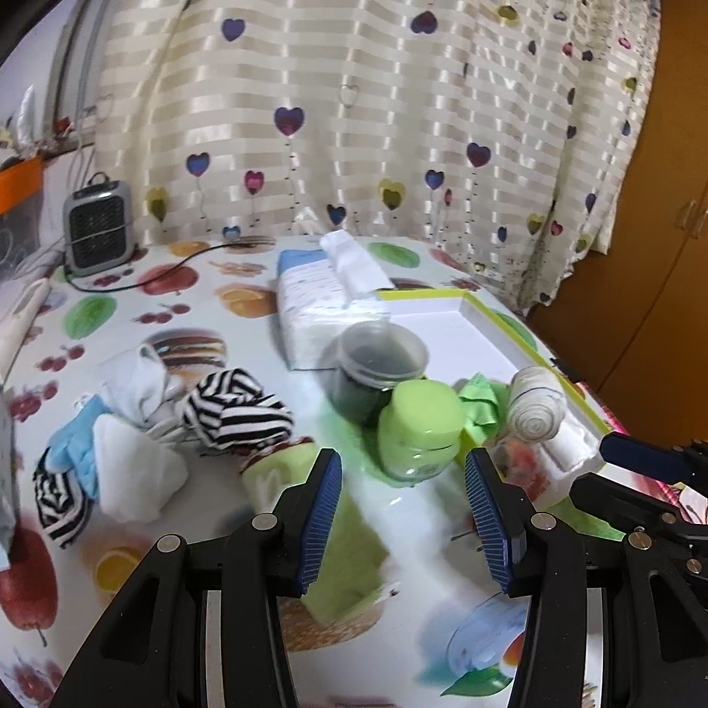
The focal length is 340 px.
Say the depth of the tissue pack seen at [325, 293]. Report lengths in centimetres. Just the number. 27.5
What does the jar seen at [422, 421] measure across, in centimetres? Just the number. 5.5
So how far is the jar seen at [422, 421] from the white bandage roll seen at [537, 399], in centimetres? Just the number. 9.4
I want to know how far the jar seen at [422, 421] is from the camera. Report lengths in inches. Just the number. 8.1
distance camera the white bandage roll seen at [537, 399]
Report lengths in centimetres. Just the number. 23.6
